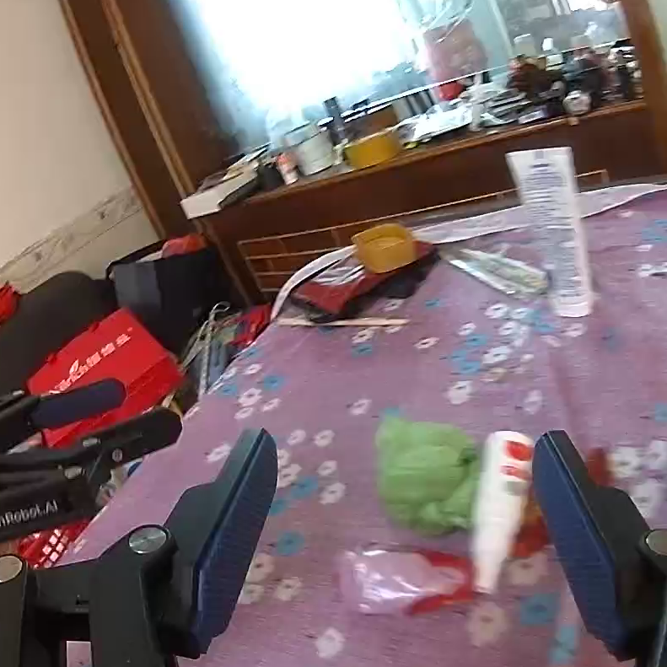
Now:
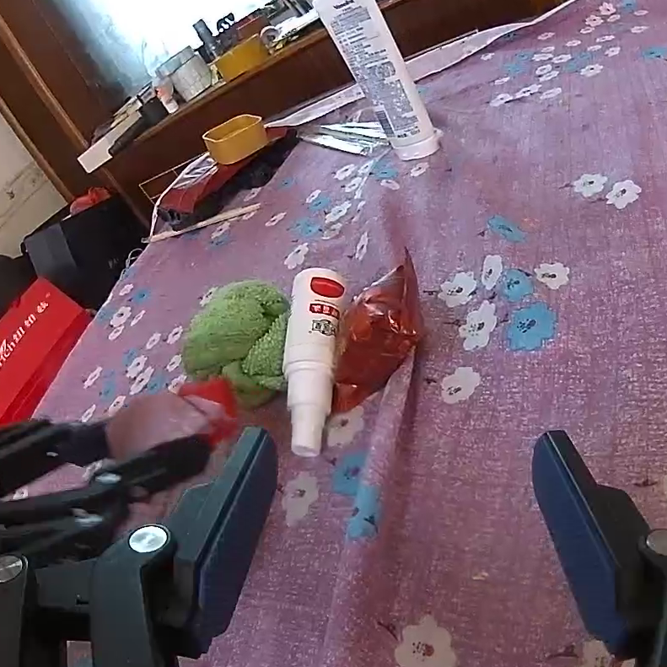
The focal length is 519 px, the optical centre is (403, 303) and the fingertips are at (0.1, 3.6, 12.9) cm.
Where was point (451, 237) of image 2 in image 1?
[612, 409]
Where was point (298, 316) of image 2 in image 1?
[492, 474]
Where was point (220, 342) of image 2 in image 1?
[426, 484]
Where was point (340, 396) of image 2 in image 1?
[520, 543]
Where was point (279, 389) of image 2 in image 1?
[464, 527]
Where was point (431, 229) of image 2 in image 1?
[594, 398]
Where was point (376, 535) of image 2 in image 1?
[574, 662]
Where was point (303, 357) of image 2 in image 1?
[496, 513]
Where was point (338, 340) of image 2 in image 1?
[523, 497]
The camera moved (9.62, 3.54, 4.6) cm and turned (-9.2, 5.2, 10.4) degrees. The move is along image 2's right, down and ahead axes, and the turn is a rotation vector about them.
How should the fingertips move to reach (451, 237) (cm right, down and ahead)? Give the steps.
In image 1: (612, 409)
Lens distortion: too large to triangulate
Estimated depth: about 31.6 cm
Right of the camera = (x - centre x) * depth / focal length = (451 - 403) * 31.6 / 519 = 2.9 cm
Down from the camera = (y - centre y) * depth / focal length = (237 - 303) * 31.6 / 519 = -4.0 cm
From the fingertips = (right, down, depth) - fingertips = (2.9, -4.0, 31.6) - (0.1, 3.6, 12.9) = (2.8, -7.6, 18.7) cm
Between the fingers? no
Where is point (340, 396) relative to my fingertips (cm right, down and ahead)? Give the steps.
In image 1: (520, 543)
Lens distortion: too large to triangulate
Estimated depth: about 24.9 cm
Right of the camera: about -3.1 cm
Down from the camera: about 4.6 cm
From the fingertips = (right, down, depth) - fingertips = (-3.1, 4.6, 24.9) - (0.1, 3.6, 12.9) = (-3.2, 1.0, 12.0) cm
Between the fingers? no
